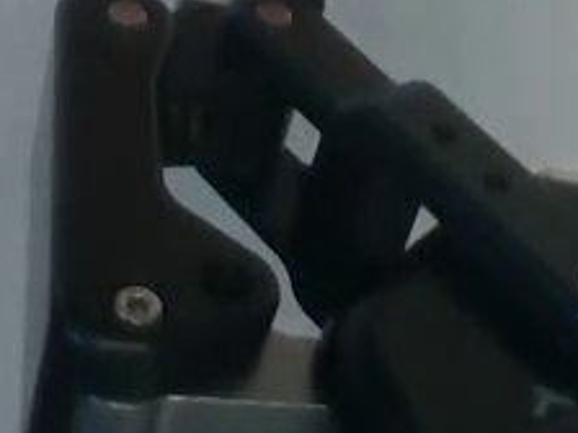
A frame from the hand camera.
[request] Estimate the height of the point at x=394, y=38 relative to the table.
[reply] 0 mm
